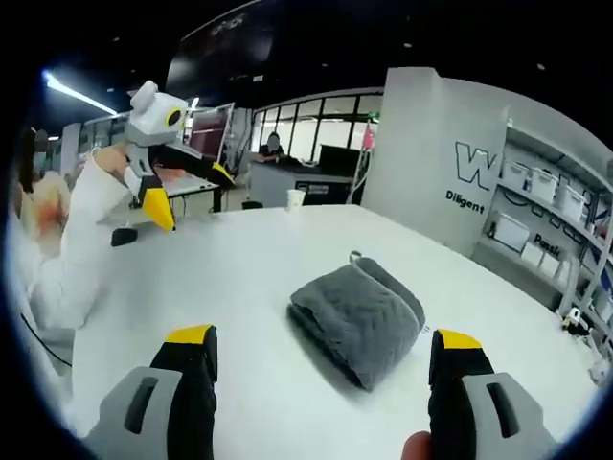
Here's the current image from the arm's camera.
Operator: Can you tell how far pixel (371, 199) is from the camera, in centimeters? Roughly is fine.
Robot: 278 cm
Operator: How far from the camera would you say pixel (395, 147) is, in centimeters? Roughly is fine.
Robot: 236 cm
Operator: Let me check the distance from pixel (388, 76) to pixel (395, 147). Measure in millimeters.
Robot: 1109 mm
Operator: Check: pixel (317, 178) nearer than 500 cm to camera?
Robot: Yep
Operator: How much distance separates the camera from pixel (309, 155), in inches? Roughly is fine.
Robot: 173 in
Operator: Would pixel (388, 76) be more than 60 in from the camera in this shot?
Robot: Yep
